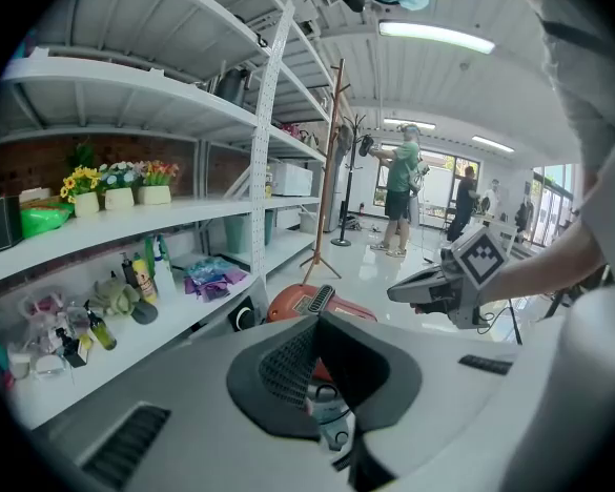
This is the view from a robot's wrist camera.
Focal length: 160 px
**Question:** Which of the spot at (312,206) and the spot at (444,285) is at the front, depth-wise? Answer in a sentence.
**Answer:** Between the spot at (312,206) and the spot at (444,285), the one more in the foreground is the spot at (444,285).

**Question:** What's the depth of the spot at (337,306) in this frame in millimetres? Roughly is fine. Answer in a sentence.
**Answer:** From the viewpoint of this photo, the spot at (337,306) is 379 millimetres away.

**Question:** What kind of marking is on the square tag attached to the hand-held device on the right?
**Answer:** A black-and-white blocky square code

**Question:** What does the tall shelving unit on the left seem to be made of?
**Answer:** It seems to be made of painted metal.

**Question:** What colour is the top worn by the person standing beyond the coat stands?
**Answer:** Green

